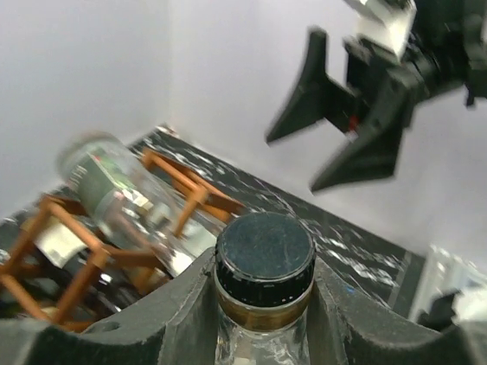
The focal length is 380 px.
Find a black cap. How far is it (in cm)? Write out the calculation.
Position in the image: (265, 246)
Edges: (215, 259), (314, 259)
Span in pixels = 314 − 215 = 99 px
Actual span ≈ 2.8 cm
Distance = focal length × actual span / span in pixels = 380 × 2.8 / 99 = 10.7 cm
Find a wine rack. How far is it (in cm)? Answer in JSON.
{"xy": [206, 199], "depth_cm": 50.7}
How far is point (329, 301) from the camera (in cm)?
9.1
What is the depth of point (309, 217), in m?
0.856
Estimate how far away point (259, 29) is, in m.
0.763
